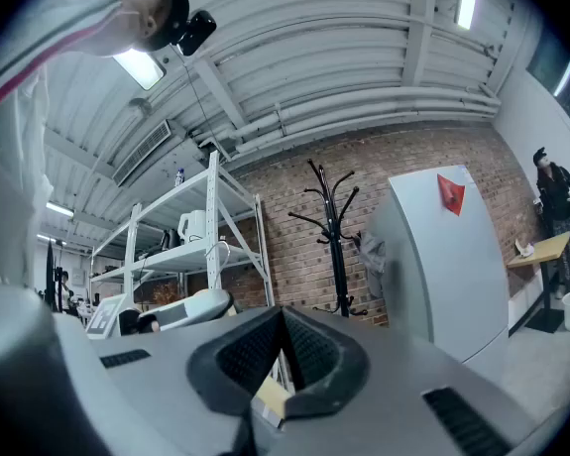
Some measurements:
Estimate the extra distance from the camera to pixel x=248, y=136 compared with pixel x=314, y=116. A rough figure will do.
19 cm
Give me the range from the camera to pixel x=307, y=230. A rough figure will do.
124 cm
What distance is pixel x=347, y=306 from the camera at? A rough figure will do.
60 cm
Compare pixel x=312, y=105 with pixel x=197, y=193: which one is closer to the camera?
Pixel x=197, y=193
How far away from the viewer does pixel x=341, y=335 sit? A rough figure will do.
6 cm
